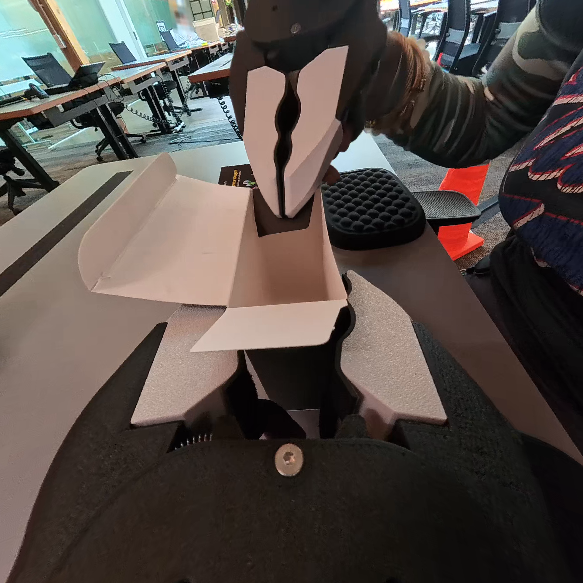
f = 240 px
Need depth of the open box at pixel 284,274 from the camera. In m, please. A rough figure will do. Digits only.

0.15

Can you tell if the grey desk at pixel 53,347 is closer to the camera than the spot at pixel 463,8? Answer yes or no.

Yes

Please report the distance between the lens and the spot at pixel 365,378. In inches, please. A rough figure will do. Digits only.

3

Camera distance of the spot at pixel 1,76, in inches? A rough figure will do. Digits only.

142

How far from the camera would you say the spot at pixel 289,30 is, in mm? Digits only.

141

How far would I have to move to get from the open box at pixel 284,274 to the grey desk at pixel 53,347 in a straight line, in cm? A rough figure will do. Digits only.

27

